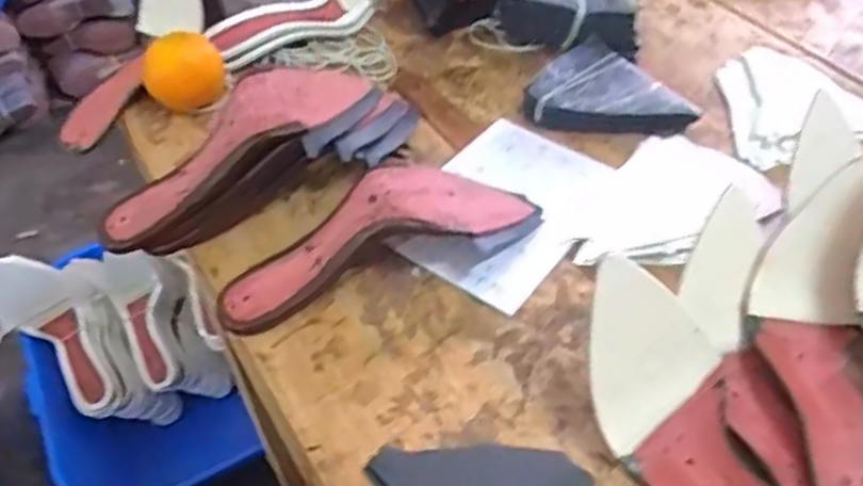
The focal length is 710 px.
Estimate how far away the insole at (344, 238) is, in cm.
51.6
